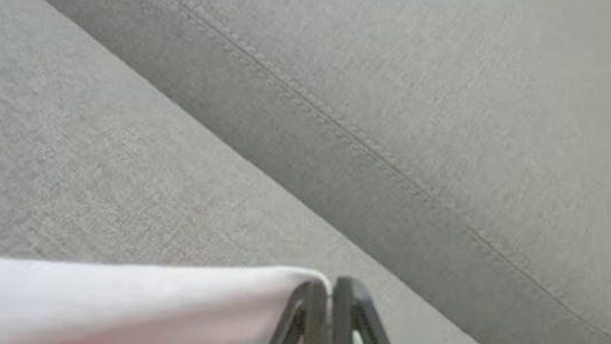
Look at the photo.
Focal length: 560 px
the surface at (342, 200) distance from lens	35.6 centimetres
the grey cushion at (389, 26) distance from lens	40.7 centimetres
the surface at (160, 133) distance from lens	24.1 centimetres
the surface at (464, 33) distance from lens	44.3 centimetres
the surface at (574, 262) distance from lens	36.0 centimetres
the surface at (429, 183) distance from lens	35.1 centimetres
